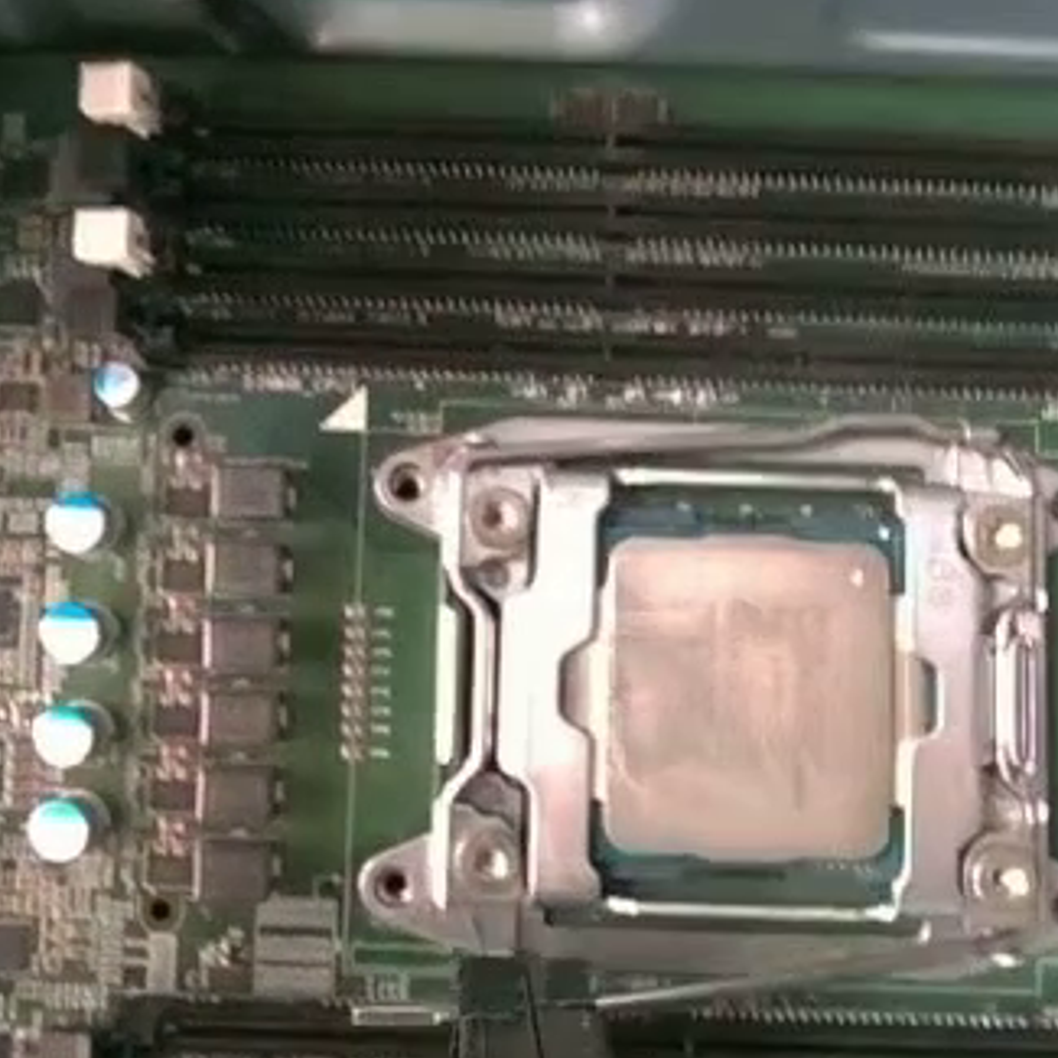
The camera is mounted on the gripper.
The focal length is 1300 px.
Suppose a sheet of paper hides the photo's right half. Would most of the pale square cpu be hidden?
Yes.
If the pale square cpu were pushed sideways toward the image's nearest edge, would it go right or left?
Right.
